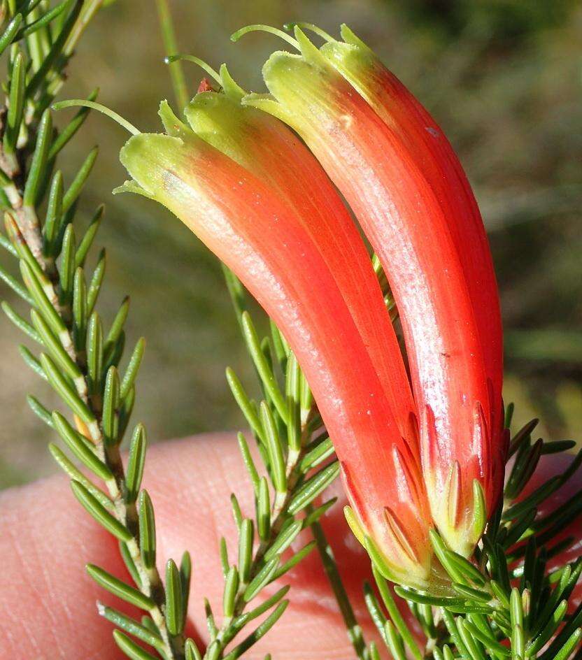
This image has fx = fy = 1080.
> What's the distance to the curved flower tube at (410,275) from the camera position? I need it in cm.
5.4 cm
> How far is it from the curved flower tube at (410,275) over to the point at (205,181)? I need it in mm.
11 mm
